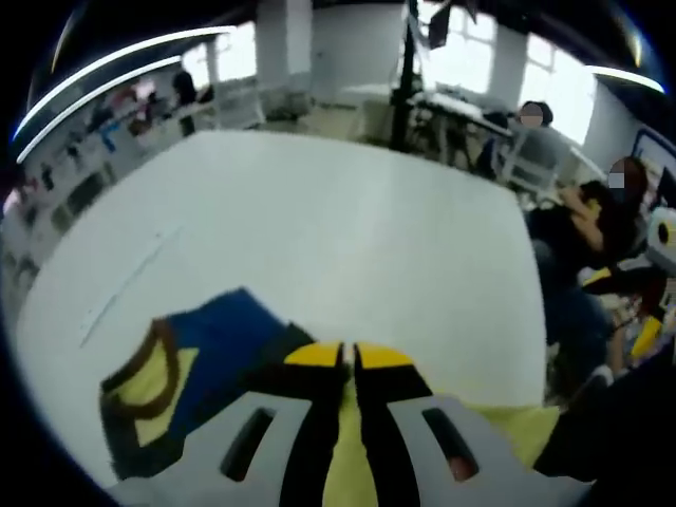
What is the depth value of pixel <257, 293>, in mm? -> About 233 mm.
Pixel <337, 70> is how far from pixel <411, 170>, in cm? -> About 481.4 cm.
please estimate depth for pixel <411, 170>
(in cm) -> About 44.8 cm.
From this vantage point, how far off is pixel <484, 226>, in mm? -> About 329 mm.
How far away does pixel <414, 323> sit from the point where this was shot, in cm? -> About 21.5 cm.
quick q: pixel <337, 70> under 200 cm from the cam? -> No.
